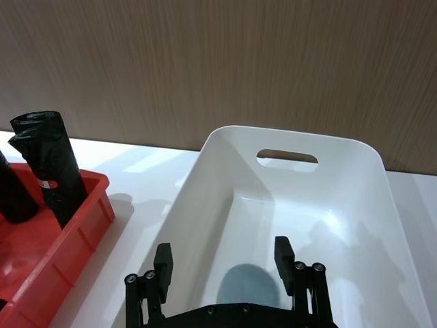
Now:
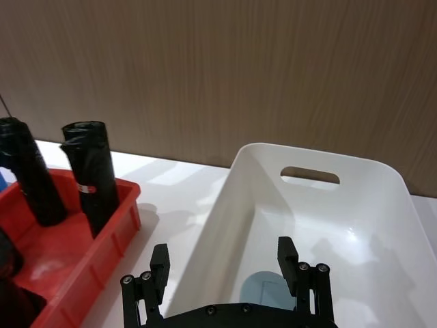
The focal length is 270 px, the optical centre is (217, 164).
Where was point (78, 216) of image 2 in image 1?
[48, 211]
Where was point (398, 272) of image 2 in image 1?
[375, 257]
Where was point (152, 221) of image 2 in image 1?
[127, 212]
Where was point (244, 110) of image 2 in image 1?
[219, 90]
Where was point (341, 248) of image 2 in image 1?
[321, 231]
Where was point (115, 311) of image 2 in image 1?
[85, 310]
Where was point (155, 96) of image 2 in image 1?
[123, 78]
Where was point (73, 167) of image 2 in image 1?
[28, 162]
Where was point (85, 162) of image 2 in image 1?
[40, 156]
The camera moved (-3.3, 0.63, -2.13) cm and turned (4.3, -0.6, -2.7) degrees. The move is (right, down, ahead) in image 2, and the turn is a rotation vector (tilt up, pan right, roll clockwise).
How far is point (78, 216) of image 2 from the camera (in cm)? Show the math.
Match in image 1: (48, 211)
Lens distortion: small
Corrected for the turn = (48, 211) rotated by (-4.3, 0.6, 2.7) degrees = (47, 224)
Parallax in x = 47 - 78 = -31 px
Pixels from centre = 47 - 217 = -170 px
Depth = (focal length * move right - pixels from centre * move ahead) / parallax = (270 * (-3.3) - (-170) * (-2.13)) / (-31) = (-891 - 362.1) / (-31) = -1253.1 / (-31) = 40.4 cm
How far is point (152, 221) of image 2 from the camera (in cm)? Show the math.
Match in image 1: (127, 212)
Lens distortion: small
Corrected for the turn = (127, 212) rotated by (-4.3, 0.6, 2.7) degrees = (126, 229)
Parallax in x = 126 - 152 = -26 px
Pixels from centre = 126 - 217 = -91 px
Depth = (focal length * move right - pixels from centre * move ahead) / parallax = (270 * (-3.3) - (-91) * (-2.13)) / (-26) = (-891 - 193.83) / (-26) = -1084.83 / (-26) = 41.7 cm
